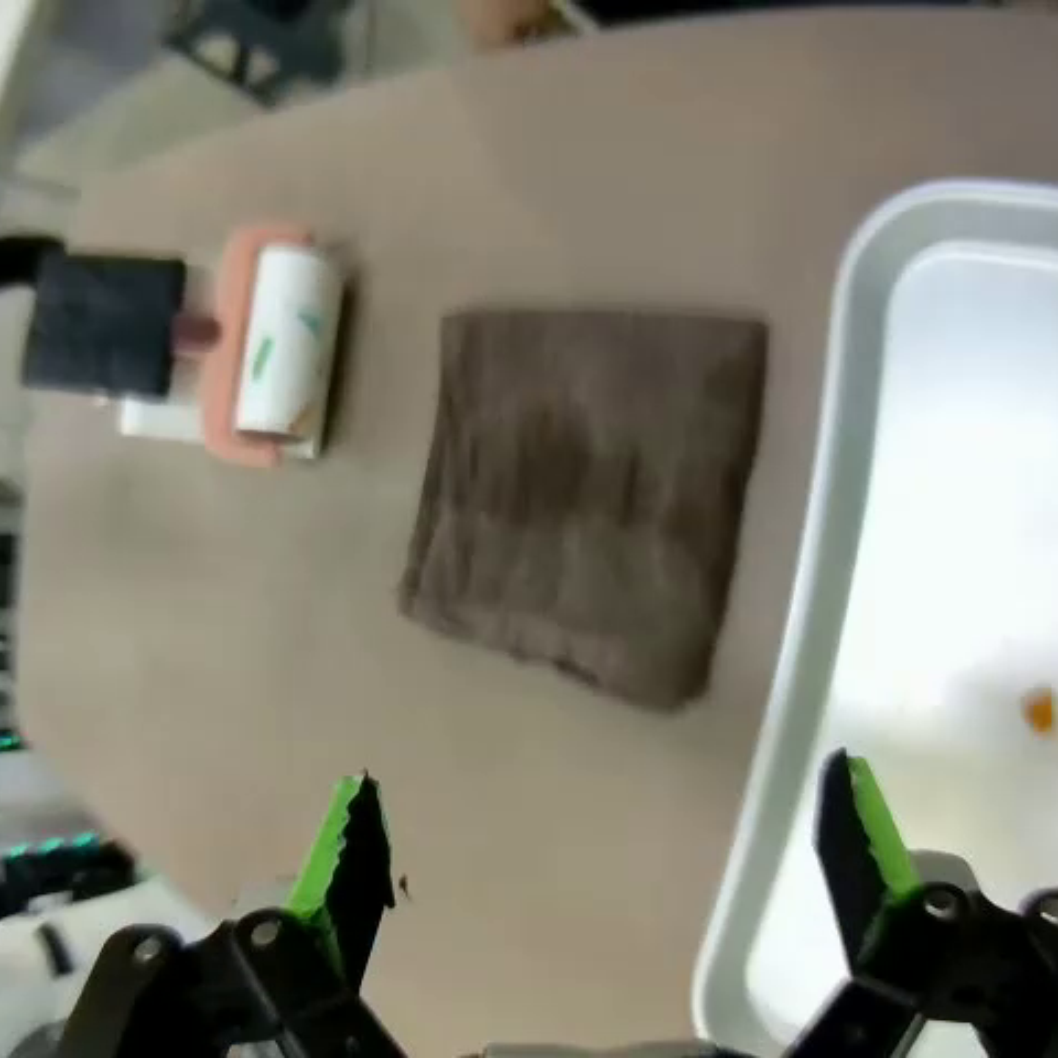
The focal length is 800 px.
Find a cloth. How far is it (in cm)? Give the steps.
Location: (596, 497)
Edge pixels: (553, 668), (613, 309)
Size in the image = √((613 − 553)² + (668 − 309)²) = 364 px
Real size ≈ 15.8 cm
Distance from the camera = focal length × real size ÷ size in the image = 800 × 15.8 ÷ 364 = 34.7 cm
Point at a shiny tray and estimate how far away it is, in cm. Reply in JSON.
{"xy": [981, 554], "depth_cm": 24.2}
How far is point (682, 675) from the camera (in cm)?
30.6
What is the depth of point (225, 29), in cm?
153.6
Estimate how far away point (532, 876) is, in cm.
36.0
